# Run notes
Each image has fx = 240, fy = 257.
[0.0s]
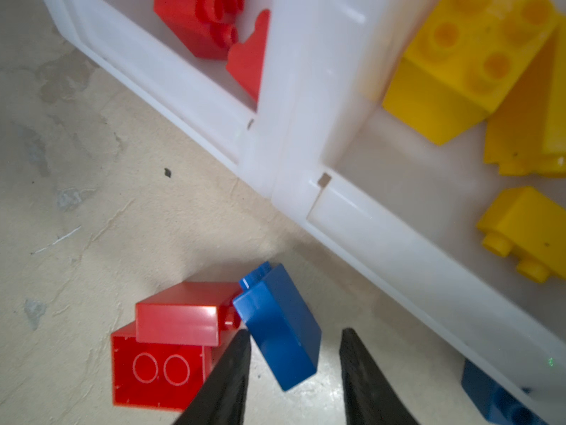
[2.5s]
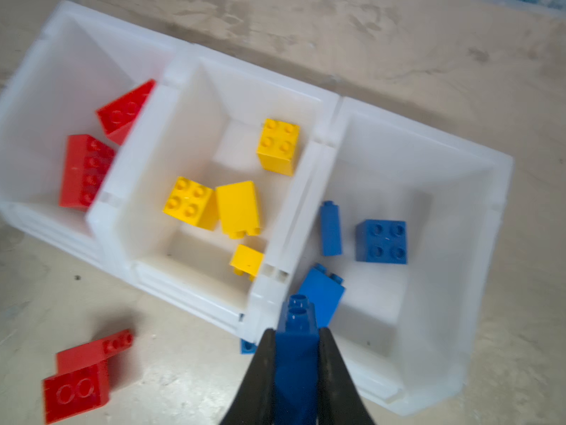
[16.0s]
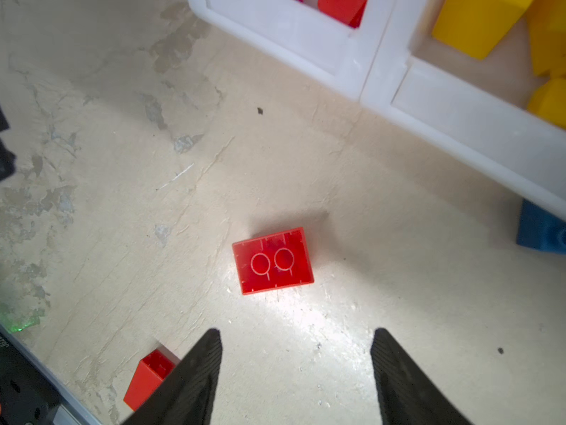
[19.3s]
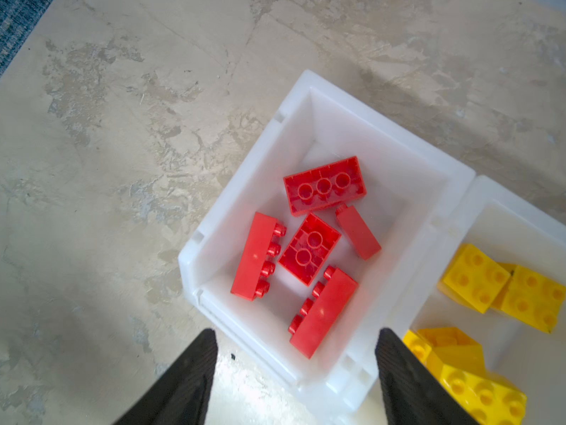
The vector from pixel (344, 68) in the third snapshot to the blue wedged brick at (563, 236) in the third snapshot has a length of 130 millimeters.
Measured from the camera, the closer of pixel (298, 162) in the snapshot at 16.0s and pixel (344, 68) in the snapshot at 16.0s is pixel (344, 68) in the snapshot at 16.0s.
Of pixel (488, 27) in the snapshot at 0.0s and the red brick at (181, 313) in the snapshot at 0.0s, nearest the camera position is pixel (488, 27) in the snapshot at 0.0s.
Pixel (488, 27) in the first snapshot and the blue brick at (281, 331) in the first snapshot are 115 millimeters apart.
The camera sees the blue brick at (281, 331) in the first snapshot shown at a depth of 93 millimeters.
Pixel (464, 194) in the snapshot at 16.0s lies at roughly 137 millimeters from the camera.
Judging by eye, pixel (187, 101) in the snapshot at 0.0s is 91 millimeters from the camera.
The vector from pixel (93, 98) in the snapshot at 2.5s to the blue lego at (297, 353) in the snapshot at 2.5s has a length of 296 millimeters.
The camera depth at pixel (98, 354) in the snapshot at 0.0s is 150 millimeters.
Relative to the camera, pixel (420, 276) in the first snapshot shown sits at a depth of 73 millimeters.
